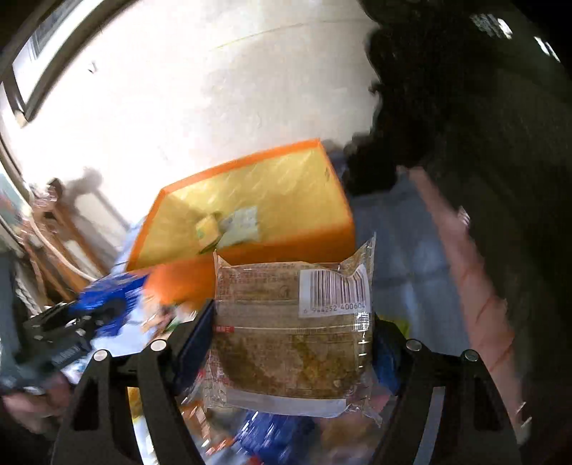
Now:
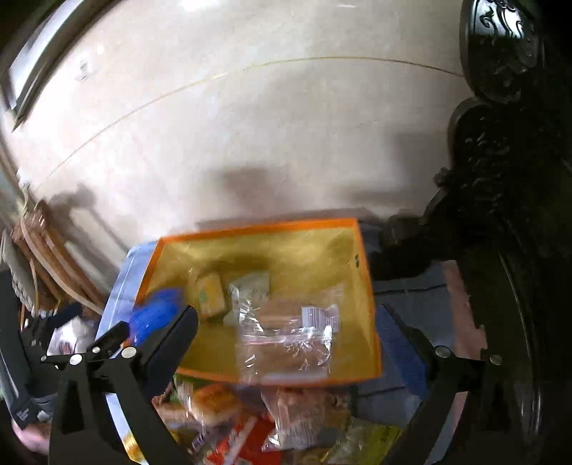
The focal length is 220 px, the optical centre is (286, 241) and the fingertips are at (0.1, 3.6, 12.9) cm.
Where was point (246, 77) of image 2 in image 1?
[222, 51]
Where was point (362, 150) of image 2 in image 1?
[314, 89]
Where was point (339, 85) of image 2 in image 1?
[288, 45]
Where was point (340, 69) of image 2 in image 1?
[287, 35]
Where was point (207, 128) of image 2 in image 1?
[195, 92]
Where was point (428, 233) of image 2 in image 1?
[383, 138]
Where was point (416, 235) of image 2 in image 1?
[373, 140]
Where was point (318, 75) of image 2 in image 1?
[272, 41]
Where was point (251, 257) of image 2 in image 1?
[239, 193]
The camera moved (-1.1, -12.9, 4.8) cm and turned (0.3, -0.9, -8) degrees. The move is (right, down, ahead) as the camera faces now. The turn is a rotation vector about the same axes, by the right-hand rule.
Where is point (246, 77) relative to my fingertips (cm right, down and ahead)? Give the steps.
In image 1: (222, 51)
Lens distortion: too large to triangulate
Depth ≈ 20.1 cm
Right of the camera ≈ -4.6 cm
Down from the camera ≈ -19.2 cm
Offset = (right, down, depth) - fingertips = (-4.6, -19.2, 20.1) - (0.1, 3.6, 12.9) = (-4.7, -22.8, 7.2) cm
Between the fingers? no
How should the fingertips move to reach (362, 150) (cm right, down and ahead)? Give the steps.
In image 1: (314, 89)
Lens distortion: too large to triangulate
Depth ≈ 26.6 cm
Right of the camera ≈ 10.3 cm
Down from the camera ≈ -12.3 cm
Offset = (right, down, depth) - fingertips = (10.3, -12.3, 26.6) - (0.1, 3.6, 12.9) = (10.2, -15.9, 13.7) cm
Between the fingers? no
